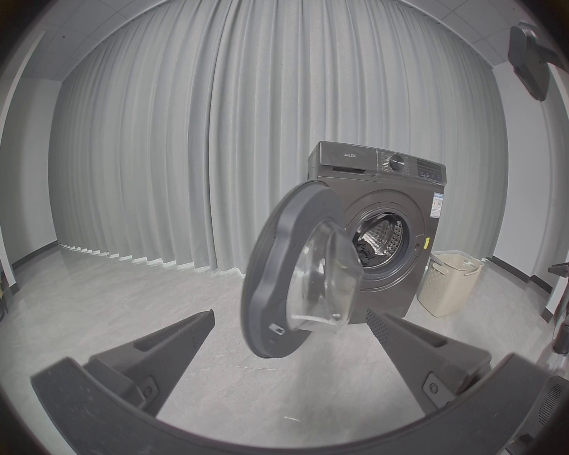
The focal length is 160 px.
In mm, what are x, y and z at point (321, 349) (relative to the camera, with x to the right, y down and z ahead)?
(167, 552, 609)

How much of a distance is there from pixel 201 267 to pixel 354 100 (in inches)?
66.95

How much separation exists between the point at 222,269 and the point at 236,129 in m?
1.023

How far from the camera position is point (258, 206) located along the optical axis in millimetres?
1108

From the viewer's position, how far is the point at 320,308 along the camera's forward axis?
28.1 cm

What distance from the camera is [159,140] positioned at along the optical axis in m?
0.939

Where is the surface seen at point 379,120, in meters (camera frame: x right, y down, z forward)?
(0.655, -0.745, 0.891)

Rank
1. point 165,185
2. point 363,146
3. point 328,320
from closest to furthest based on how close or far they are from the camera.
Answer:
point 328,320 < point 363,146 < point 165,185

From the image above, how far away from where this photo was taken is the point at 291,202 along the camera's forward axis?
0.270 metres

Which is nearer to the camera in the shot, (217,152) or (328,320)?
(328,320)

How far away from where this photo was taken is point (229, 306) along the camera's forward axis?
86.7 cm

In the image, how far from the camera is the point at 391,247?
28.54 inches

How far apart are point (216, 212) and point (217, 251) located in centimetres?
30.5

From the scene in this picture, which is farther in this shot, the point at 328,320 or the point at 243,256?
the point at 243,256

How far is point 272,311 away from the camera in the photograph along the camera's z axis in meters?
0.243

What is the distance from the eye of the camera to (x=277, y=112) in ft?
3.056

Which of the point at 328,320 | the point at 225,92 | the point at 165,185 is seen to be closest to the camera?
the point at 328,320

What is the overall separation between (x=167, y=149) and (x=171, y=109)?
1.012 feet

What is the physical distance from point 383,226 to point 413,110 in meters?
0.976

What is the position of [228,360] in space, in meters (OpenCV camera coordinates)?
(-0.238, 0.563, 0.539)

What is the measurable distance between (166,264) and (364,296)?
1.554 m

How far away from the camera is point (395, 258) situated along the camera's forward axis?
0.669 m
